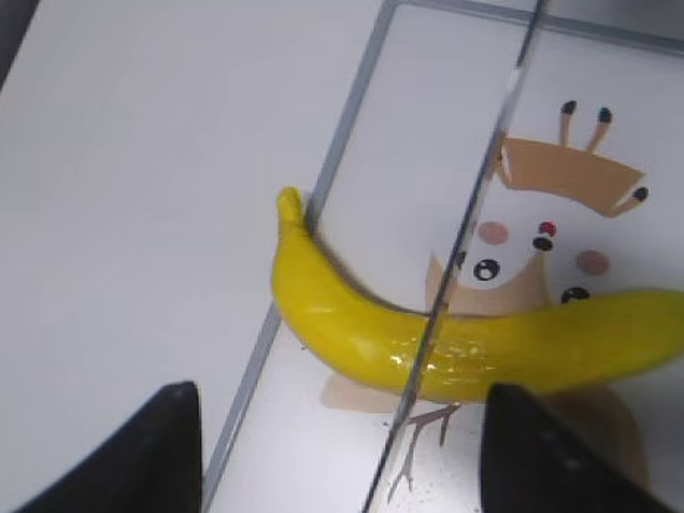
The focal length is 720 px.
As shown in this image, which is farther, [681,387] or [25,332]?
[25,332]

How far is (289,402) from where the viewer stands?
334 millimetres

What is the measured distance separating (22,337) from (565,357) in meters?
0.275

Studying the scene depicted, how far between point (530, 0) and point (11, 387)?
0.327m

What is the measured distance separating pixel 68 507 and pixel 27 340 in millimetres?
331

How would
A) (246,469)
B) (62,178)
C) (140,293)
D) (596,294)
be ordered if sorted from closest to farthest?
(596,294)
(246,469)
(140,293)
(62,178)

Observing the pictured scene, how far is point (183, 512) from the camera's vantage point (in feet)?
0.353

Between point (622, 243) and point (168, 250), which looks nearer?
point (622, 243)

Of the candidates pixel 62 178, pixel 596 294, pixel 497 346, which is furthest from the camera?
pixel 62 178

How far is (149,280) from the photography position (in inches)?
14.58

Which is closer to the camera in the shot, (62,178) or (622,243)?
(622,243)

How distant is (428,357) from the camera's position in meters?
0.291

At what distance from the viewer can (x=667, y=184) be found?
0.315 meters

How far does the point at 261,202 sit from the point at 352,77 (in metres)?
0.079

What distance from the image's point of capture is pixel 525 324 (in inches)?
11.45

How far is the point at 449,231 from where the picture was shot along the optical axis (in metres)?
0.334

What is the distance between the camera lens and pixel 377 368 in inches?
11.65

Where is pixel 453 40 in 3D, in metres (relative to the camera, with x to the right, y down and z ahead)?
(0.055, -0.106, 0.355)

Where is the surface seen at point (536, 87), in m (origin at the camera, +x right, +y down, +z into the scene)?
(0.090, -0.079, 0.338)

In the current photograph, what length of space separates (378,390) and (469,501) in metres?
0.060

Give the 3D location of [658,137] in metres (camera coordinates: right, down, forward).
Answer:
(0.138, -0.052, 0.320)

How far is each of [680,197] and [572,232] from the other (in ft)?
0.150

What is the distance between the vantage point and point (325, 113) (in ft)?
1.197
